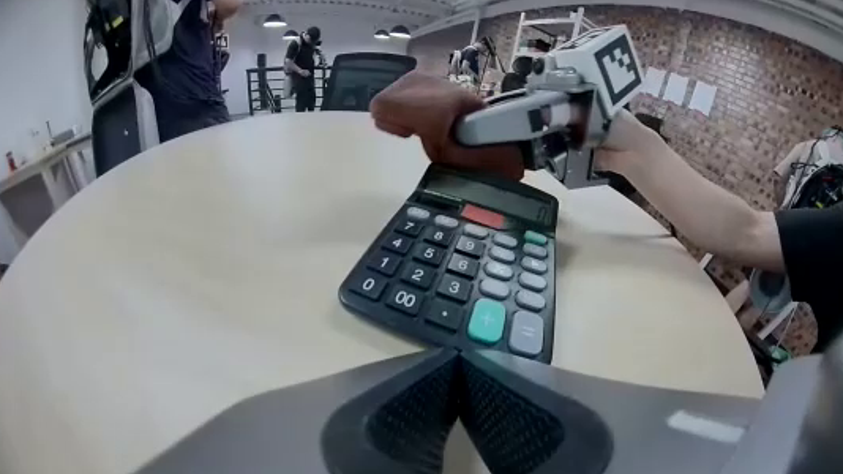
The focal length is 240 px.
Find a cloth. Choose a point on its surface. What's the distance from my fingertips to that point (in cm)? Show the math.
Where the fingertips would meet: at (470, 342), depth ≈ 11.0 cm
Cloth: at (422, 116), depth ≈ 16.6 cm
Forward = object depth - fingertip depth = 16.6 - 11.0 = 5.6 cm
Right of the fingertips ≈ -3.2 cm
Down from the fingertips ≈ -14.1 cm
Straight-line distance = sqrt(forward^2 + right^2 + down^2) = sqrt(5.6^2 + (-3.2)^2 + (-14.1)^2) = 15.5 cm
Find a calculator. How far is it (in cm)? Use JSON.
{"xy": [466, 270], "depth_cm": 14.7}
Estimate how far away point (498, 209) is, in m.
0.191
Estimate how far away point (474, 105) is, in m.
0.185
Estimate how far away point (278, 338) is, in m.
0.104
